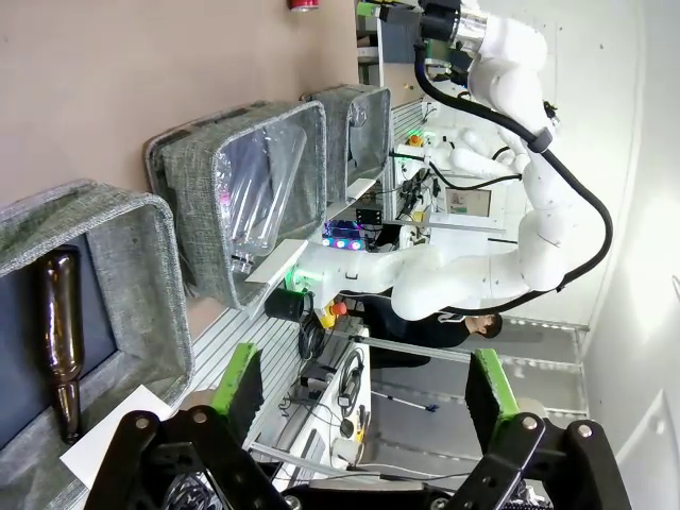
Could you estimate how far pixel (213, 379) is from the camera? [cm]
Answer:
It's 78.6 centimetres away.
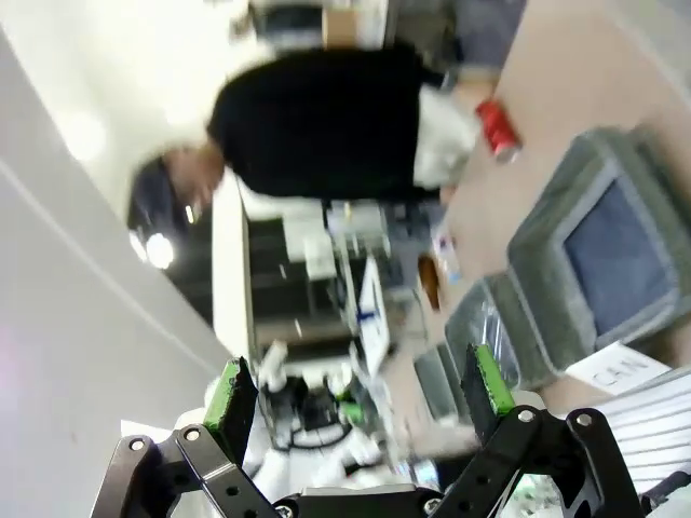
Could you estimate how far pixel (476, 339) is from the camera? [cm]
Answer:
It's 92.2 centimetres away.
